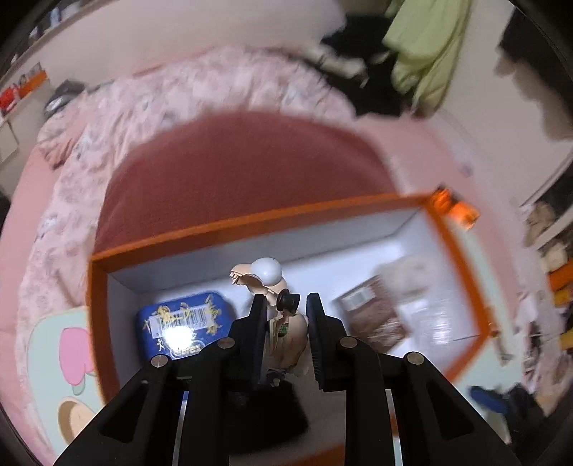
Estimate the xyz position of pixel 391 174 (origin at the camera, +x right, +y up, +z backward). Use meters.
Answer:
(0.123, 0.081, -0.229)

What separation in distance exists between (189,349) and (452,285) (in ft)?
0.62

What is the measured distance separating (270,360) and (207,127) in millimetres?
194

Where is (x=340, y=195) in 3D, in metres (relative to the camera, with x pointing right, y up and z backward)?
(0.042, 0.037, -0.165)

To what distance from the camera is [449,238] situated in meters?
0.14

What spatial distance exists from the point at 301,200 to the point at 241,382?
4.81 inches

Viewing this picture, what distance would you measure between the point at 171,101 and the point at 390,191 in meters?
0.37

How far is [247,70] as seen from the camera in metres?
0.33

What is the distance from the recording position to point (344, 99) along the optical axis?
2.025ft

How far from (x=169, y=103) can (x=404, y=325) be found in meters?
0.44

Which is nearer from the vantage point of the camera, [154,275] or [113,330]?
[113,330]

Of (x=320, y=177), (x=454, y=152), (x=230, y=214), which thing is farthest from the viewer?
(x=454, y=152)

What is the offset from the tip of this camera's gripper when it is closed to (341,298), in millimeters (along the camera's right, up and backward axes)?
(38, -2, -14)

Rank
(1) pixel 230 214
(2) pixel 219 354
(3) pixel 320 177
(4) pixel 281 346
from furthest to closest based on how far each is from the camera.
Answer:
(3) pixel 320 177 → (1) pixel 230 214 → (4) pixel 281 346 → (2) pixel 219 354

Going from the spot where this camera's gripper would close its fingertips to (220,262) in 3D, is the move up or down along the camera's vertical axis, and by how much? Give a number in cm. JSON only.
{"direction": "up", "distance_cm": 2.3}

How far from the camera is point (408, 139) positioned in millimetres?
603

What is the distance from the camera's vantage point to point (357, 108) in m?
0.62

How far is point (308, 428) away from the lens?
11.3cm

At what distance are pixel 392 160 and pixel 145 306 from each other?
0.53 metres

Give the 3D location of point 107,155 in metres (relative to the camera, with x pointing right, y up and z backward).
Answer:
(-0.394, 0.194, -0.336)

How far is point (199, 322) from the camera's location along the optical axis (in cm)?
11.8

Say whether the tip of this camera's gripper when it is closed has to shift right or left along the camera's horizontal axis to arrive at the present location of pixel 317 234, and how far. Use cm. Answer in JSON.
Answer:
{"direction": "right", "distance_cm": 2.1}

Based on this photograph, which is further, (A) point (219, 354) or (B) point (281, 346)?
(B) point (281, 346)

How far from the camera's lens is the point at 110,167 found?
344 mm

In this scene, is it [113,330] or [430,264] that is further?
[430,264]

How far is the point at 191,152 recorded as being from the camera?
0.16 metres

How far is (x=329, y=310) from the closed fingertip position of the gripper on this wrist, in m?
0.04
